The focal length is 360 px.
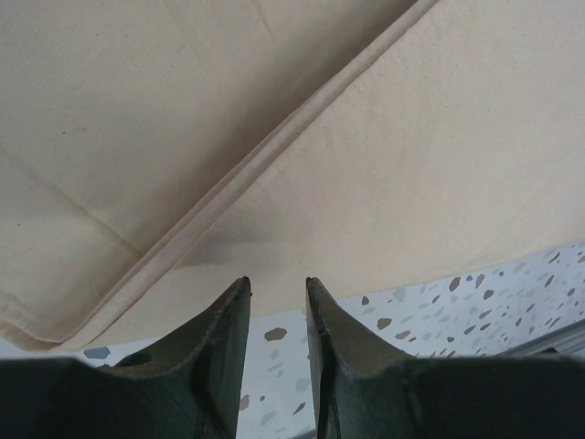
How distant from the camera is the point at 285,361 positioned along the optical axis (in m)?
0.300

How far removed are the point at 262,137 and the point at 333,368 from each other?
0.476 feet

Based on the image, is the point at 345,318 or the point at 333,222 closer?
the point at 345,318

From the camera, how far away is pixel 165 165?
0.567 feet

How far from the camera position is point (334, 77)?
179mm

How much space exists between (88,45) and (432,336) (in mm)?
399

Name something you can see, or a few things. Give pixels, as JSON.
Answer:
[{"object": "hem", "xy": [278, 283]}]

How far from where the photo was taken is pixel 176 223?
0.625ft

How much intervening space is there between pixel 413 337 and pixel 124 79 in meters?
0.352

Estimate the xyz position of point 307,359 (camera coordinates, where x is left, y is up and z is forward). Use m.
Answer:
(-0.008, -0.120, 0.312)

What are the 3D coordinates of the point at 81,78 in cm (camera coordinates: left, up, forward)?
(8.7, 5.8, 14.2)

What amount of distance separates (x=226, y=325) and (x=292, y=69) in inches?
5.20

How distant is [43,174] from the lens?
153mm

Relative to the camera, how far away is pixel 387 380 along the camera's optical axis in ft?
0.128

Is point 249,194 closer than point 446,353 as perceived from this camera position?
Yes

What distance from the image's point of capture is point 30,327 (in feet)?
0.583

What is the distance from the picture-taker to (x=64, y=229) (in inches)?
6.61

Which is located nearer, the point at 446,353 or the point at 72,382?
the point at 72,382
